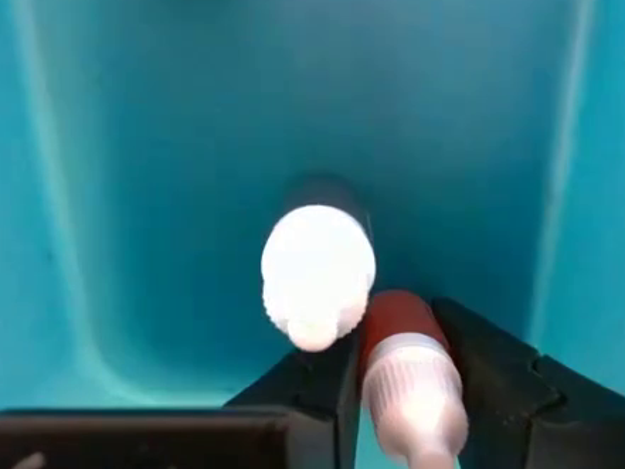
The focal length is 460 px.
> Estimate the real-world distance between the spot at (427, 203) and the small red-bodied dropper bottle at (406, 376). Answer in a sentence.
The segment joining the spot at (427, 203) and the small red-bodied dropper bottle at (406, 376) has a length of 0.044 m.
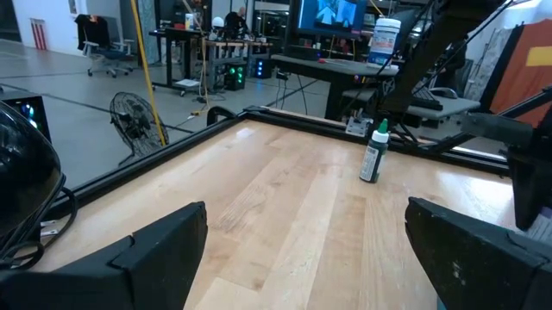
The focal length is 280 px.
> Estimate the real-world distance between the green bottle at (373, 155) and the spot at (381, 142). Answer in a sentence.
The segment joining the green bottle at (373, 155) and the spot at (381, 142) has a length of 0.028 m.
